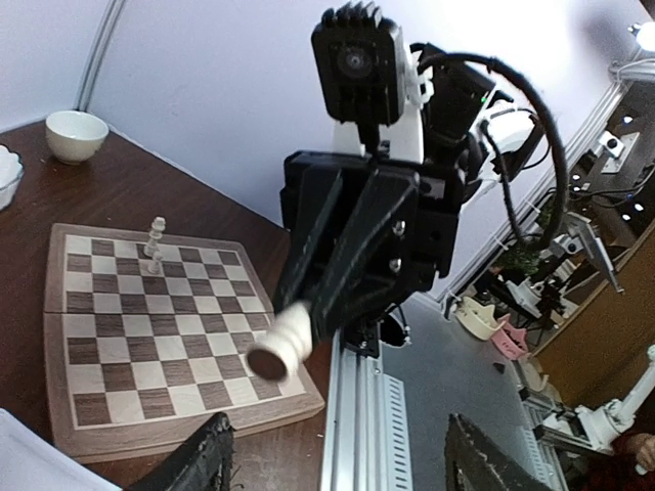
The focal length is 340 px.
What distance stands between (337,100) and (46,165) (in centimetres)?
55.3

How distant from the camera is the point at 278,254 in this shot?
61.0 cm

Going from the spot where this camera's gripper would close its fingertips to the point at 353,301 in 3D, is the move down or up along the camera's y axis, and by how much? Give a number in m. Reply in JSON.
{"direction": "up", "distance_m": 0.034}

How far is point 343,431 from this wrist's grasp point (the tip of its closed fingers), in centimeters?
33.1

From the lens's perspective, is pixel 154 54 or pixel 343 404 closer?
pixel 343 404

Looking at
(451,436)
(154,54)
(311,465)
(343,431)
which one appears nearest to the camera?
(451,436)

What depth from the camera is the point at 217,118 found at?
0.65 meters

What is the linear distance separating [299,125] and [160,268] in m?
0.41

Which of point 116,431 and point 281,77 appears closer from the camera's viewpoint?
point 116,431

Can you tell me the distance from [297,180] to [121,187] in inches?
18.24

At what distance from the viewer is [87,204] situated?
0.42 metres

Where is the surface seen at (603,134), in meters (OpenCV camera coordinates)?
(0.597, -0.271, 0.580)

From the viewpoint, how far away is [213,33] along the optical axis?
56.5 cm

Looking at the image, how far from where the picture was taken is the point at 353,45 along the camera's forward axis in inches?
4.90

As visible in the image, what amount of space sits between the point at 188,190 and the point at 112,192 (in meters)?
0.16

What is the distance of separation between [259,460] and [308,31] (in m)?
0.69

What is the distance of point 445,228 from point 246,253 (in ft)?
1.28

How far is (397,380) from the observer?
0.51m

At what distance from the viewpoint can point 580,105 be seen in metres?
0.57

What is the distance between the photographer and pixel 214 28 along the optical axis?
559 mm

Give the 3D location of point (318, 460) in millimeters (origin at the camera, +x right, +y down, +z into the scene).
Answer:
(-20, 225, 332)

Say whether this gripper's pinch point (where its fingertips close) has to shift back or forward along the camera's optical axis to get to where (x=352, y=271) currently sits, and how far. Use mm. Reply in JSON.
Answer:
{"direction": "forward", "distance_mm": 36}

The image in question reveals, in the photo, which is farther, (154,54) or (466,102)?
(154,54)

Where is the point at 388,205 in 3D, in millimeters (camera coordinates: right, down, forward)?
(22, -21, 143)

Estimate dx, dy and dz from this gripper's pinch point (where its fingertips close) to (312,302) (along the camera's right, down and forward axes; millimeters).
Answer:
(-10, -36, 28)

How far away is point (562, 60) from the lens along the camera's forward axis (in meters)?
0.54

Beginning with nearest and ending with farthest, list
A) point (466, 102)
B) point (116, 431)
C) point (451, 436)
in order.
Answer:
point (451, 436) < point (466, 102) < point (116, 431)
